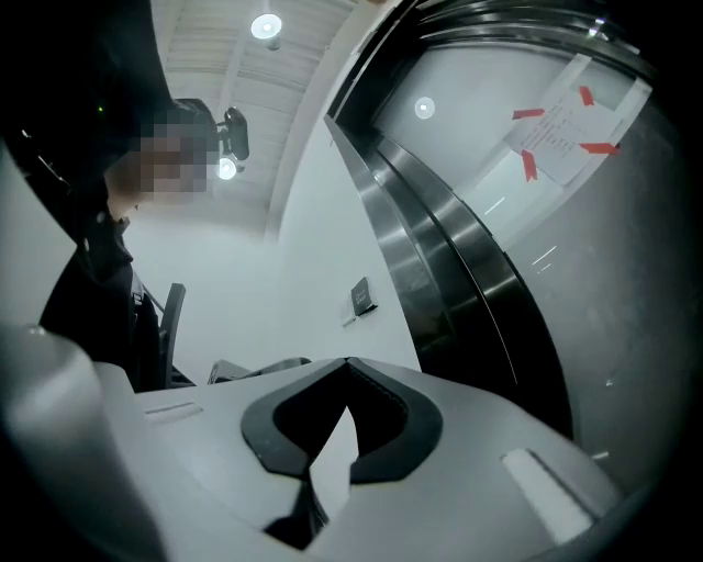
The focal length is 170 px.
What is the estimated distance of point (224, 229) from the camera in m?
3.81

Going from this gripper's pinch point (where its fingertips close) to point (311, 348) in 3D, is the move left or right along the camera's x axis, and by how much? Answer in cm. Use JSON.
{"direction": "left", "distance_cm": 21.0}

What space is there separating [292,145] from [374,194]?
4.14 m

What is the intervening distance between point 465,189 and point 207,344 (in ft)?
12.53

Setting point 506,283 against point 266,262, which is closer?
point 506,283

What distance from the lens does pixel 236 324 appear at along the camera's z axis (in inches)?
109.69

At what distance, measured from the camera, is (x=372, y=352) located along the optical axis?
1.380 ft

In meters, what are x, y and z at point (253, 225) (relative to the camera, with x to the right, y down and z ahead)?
(-2.884, -1.569, 4.324)

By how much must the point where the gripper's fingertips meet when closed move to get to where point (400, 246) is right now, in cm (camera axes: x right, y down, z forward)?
(10.3, -11.8, 21.1)

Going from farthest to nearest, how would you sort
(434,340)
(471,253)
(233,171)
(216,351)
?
1. (233,171)
2. (216,351)
3. (471,253)
4. (434,340)

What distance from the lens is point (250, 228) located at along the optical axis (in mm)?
4236

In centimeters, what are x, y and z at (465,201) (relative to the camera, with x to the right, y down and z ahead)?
(33.1, -22.8, 40.5)

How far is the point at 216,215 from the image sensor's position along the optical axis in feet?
12.70

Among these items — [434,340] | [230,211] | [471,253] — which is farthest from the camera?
[230,211]

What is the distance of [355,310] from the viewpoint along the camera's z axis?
496mm

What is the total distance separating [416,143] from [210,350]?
379.5 centimetres

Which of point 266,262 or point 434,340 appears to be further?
point 266,262

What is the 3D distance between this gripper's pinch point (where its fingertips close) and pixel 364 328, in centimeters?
37.7

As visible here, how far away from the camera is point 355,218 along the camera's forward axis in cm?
60.2

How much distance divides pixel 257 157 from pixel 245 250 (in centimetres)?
254.5

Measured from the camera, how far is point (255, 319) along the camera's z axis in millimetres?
2991

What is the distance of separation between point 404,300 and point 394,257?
90mm

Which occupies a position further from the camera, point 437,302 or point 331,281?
point 331,281

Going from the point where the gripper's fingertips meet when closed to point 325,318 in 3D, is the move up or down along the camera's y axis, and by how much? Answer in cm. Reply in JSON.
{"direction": "down", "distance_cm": 12.4}

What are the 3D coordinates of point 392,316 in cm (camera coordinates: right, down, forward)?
(9.6, 8.9, 38.0)

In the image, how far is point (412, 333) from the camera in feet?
0.89

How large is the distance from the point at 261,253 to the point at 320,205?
3608 millimetres
